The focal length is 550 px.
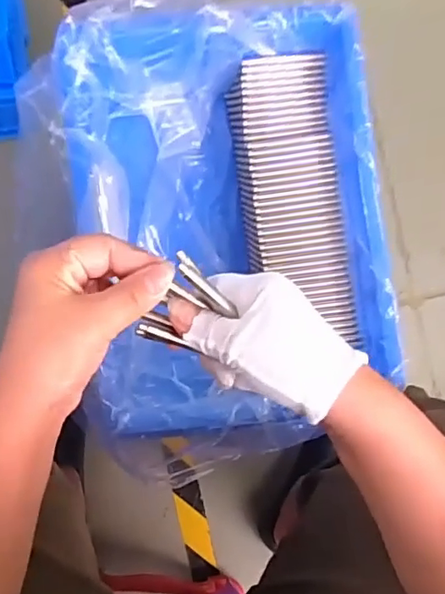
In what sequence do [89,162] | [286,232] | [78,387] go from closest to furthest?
[78,387], [89,162], [286,232]

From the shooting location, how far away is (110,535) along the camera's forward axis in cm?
75.3

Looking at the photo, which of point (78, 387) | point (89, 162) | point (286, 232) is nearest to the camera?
point (78, 387)

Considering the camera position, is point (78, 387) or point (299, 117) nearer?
point (78, 387)

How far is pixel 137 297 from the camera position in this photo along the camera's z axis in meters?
0.331

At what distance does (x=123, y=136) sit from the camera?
2.346 ft

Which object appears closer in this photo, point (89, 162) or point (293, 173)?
point (89, 162)

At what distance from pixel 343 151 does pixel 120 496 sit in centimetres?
52.8

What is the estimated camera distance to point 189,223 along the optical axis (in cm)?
69.1

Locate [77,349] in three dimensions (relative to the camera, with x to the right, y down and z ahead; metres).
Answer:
(-0.082, 0.031, 0.305)

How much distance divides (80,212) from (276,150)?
235 mm

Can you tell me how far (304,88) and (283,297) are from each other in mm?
427

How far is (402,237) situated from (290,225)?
37.4 centimetres

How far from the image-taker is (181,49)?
0.646m

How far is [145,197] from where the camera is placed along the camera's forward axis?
0.695 metres

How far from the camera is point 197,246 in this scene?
689 millimetres

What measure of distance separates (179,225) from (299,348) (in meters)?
0.387

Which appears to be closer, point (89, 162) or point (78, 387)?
point (78, 387)

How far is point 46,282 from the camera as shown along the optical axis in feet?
1.020

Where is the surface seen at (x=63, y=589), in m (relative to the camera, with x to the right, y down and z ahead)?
(-0.121, 0.220, 0.371)

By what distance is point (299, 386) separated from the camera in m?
0.320

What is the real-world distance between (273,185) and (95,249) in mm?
364

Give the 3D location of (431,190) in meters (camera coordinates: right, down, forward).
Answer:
(0.304, -0.140, 0.923)
